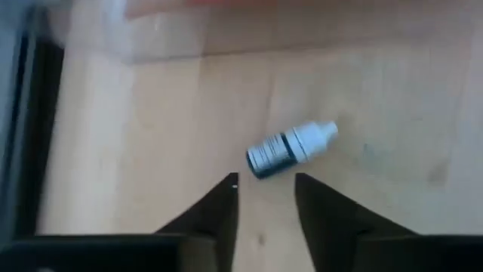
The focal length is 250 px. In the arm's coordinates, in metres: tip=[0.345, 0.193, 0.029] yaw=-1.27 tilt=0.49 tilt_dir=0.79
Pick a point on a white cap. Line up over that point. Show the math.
White cap: pixel (309, 137)
Where the gripper would land: (274, 176)
Gap right in the image ≈ 0.020 m
Gap up in the image ≈ 0.021 m
Image right, in the arm's axes = (cos(yaw), sin(yaw)) = (cos(-1.27), sin(-1.27)) = (0.296, -0.955)
Image up, in the arm's axes = (-sin(yaw), cos(yaw)) = (0.955, 0.296)
Move = gap right × image right + gap up × image up = 0.020 × (0.296, -0.955) + 0.021 × (0.955, 0.296) = (0.026, -0.013) m
Goal = tip + move = (0.345, 0.193) + (0.026, -0.013) = (0.371, 0.180) m
Length of the move = √(0.026² + (-0.013)²) = 0.029 m
Lined up to begin with (within 0.02 m)? 0.029 ≥ 0.02, so no
